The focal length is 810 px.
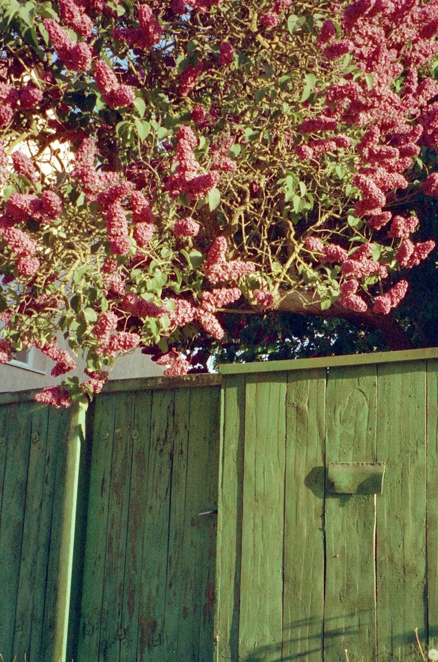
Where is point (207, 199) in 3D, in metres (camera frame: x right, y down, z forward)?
(-0.06, -0.64, 3.98)

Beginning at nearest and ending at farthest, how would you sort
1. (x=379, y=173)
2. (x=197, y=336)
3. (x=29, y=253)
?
(x=29, y=253)
(x=379, y=173)
(x=197, y=336)

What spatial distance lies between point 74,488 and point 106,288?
4.18ft

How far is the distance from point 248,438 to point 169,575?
2.95ft

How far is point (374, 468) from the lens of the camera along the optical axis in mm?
3686

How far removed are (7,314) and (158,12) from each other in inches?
74.4

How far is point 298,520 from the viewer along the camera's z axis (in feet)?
12.6

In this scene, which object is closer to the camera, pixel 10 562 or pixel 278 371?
pixel 278 371

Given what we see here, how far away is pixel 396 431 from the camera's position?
370cm

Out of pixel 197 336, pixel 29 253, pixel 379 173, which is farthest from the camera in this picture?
pixel 197 336

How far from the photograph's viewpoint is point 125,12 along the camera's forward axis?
4537 millimetres

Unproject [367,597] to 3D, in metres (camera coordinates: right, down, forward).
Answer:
(0.66, 1.18, 3.58)

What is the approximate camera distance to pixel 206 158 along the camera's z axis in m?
4.39

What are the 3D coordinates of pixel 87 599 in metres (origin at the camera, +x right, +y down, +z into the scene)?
(-0.74, 1.52, 4.62)

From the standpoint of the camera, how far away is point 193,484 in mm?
4371

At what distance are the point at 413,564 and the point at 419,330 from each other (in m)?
2.79

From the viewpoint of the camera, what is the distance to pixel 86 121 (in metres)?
4.70

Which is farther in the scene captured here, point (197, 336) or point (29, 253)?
point (197, 336)

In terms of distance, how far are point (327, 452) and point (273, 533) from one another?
47 centimetres

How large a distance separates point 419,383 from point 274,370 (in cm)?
74

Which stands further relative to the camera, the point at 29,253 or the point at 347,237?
the point at 347,237

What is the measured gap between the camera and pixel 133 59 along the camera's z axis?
471 cm

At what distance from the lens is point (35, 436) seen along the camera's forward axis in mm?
5029
